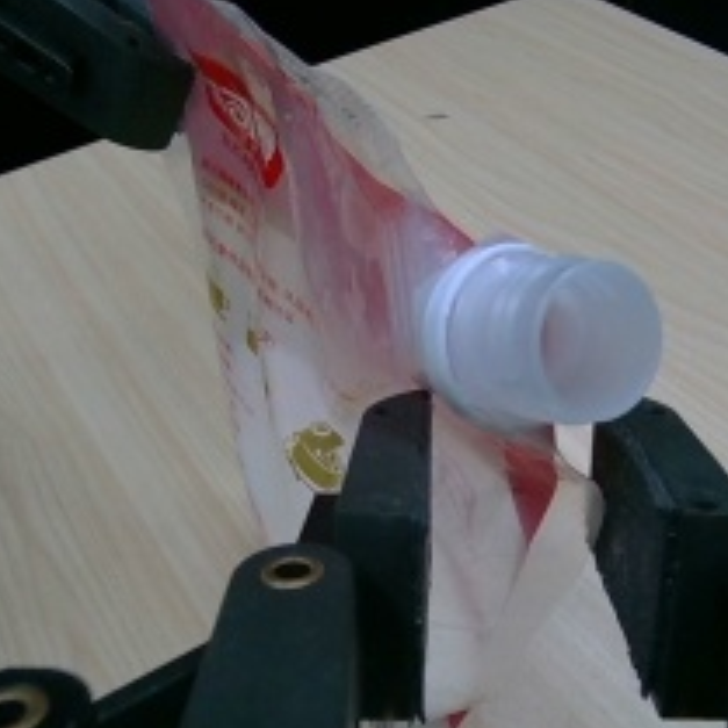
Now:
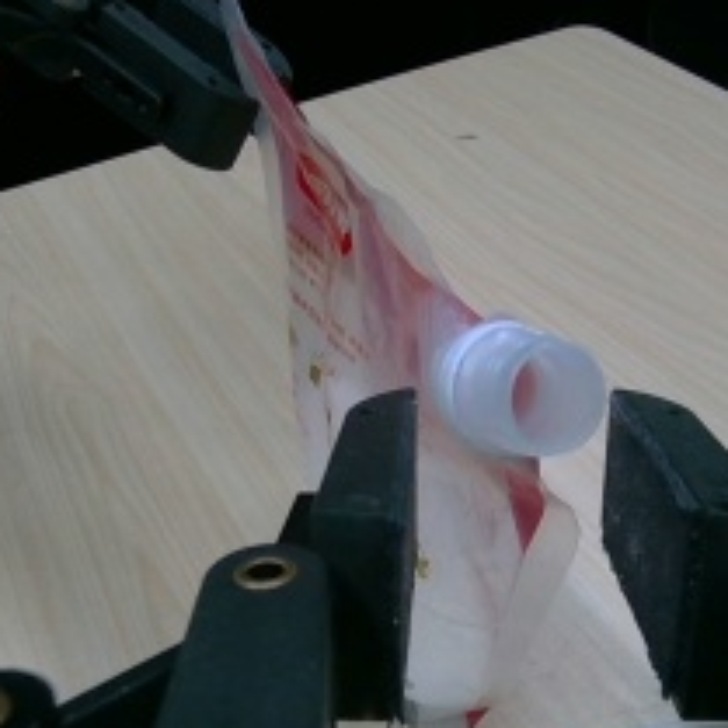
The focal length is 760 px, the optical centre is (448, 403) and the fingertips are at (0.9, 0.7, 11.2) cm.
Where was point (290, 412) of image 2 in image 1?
[228, 418]
